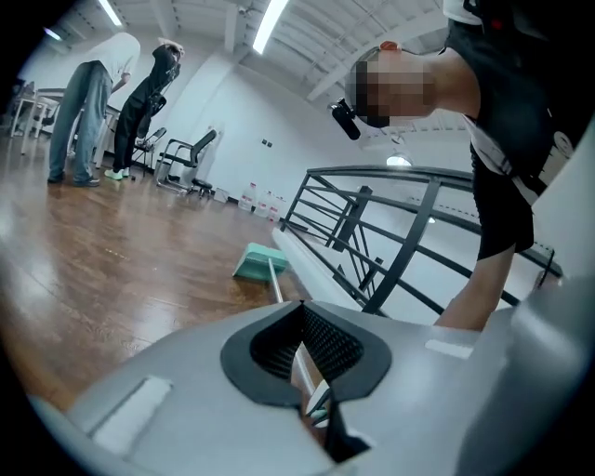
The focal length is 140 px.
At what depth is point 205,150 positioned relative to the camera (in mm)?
1422

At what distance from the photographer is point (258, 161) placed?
2.030 m

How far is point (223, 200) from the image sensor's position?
5.905ft

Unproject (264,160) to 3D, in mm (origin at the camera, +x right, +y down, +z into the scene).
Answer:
(-560, -1244, 2063)

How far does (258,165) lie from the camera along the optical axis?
2057mm

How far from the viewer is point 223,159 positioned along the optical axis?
1783 mm

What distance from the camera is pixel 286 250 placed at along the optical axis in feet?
3.792

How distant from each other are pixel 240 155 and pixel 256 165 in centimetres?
29.2

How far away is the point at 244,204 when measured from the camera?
200.4cm

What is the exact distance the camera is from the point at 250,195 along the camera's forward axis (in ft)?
6.582

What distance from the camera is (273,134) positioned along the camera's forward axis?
1968 millimetres

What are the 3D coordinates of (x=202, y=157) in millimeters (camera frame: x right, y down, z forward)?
(-1230, -1014, 1430)

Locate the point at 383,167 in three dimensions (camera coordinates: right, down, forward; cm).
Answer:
(48.7, -40.3, 69.2)
